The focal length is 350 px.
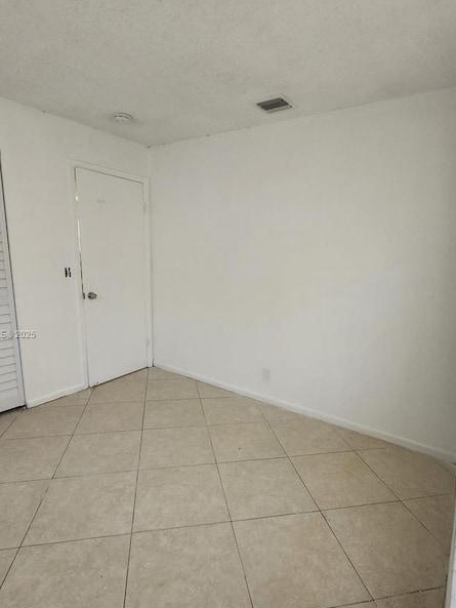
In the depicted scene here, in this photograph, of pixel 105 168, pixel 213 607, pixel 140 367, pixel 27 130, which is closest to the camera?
pixel 213 607

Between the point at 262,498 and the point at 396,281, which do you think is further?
the point at 396,281

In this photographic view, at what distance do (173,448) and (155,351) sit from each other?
5.54 ft

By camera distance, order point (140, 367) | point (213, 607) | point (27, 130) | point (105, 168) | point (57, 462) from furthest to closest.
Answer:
1. point (140, 367)
2. point (105, 168)
3. point (27, 130)
4. point (57, 462)
5. point (213, 607)

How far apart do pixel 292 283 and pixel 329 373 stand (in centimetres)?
78

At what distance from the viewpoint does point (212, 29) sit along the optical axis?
5.59ft

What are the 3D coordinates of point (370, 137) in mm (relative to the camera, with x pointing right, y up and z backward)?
(948, 1081, -2408)

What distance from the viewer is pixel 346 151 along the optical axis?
2.50 metres

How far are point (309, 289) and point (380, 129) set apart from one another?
1140mm

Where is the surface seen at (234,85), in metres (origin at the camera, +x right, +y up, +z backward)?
(0.04, 1.30, -2.23)

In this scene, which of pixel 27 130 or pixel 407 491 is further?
pixel 27 130

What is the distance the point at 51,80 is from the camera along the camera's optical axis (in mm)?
2259

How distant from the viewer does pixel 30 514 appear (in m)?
1.70

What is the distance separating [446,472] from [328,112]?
254 centimetres

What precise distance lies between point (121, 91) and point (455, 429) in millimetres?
3102

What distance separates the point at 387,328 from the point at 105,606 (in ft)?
7.29

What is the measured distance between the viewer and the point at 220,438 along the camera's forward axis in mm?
2482

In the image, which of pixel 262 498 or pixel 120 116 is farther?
pixel 120 116

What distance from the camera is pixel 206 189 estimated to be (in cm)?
324

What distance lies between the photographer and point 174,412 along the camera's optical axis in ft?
9.36

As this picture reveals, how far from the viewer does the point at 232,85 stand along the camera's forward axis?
223 centimetres

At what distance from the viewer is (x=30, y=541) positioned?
1.53m

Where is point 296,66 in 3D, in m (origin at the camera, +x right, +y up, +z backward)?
(0.37, 1.26, -1.99)
